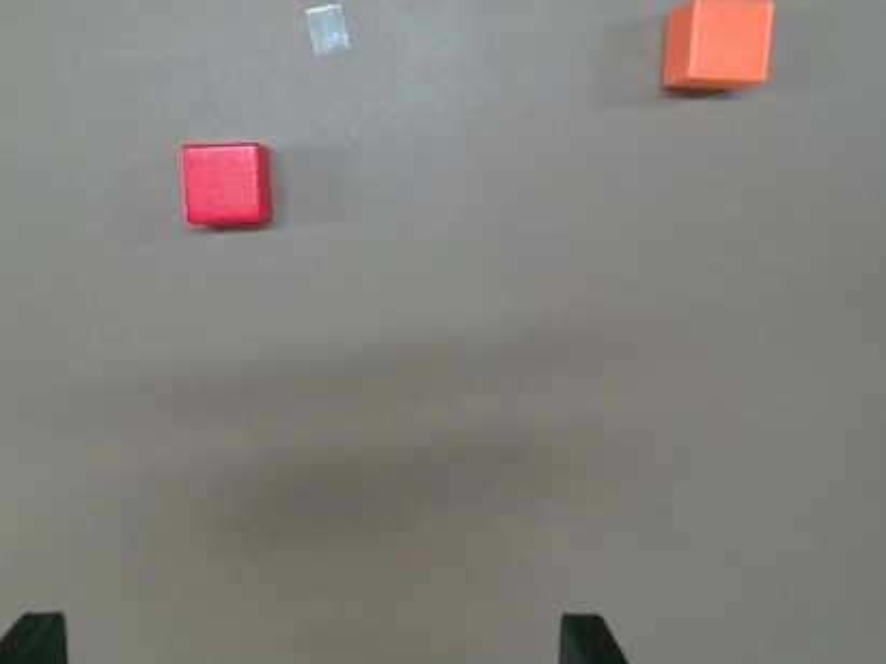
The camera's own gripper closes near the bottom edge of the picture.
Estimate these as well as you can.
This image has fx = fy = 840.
Input: Would lining up on the red block near x=225, y=177 mean heading right? Write 1 for yes and 0 for no.
Output: 0
Input: What forward distance along the gripper's axis separates the fingertips from the red block near x=225, y=177 (cm)? Leave out the unit.
Output: 36.9
